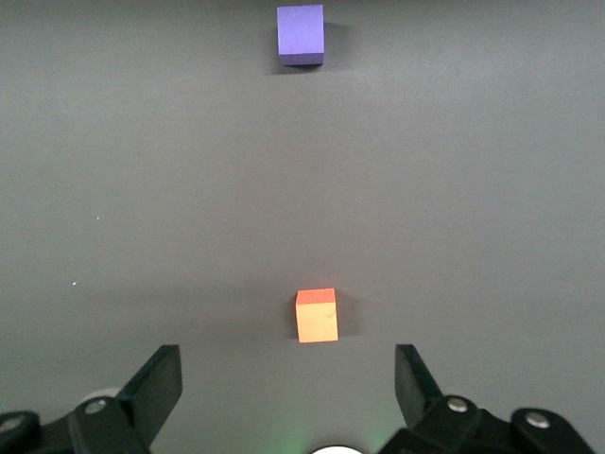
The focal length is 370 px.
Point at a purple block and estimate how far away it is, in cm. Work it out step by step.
Pixel: (299, 23)
Opposite edges: (278, 36), (323, 34)
Size in pixels = sqrt((323 - 278)**2 + (36 - 34)**2) = 45 px
Physical size ~ 6.1 cm
Distance = focal length * physical size / size in pixels = 370 * 6.1 / 45 = 50.2 cm
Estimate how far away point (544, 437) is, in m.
0.090
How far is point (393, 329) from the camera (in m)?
0.618
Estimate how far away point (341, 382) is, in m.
0.640
